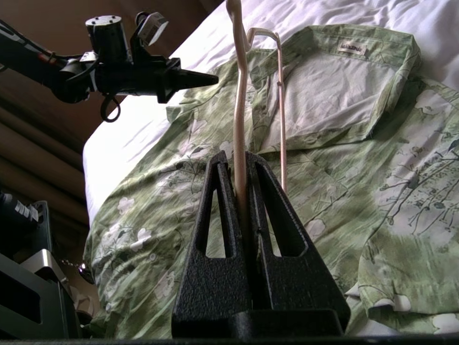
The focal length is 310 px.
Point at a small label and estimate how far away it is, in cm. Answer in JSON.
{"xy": [347, 46], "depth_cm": 47.6}
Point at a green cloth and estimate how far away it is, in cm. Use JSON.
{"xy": [402, 181], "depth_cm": 33.6}
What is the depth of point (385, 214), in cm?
33.1
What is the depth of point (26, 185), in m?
1.46
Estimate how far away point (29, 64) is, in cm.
49.2
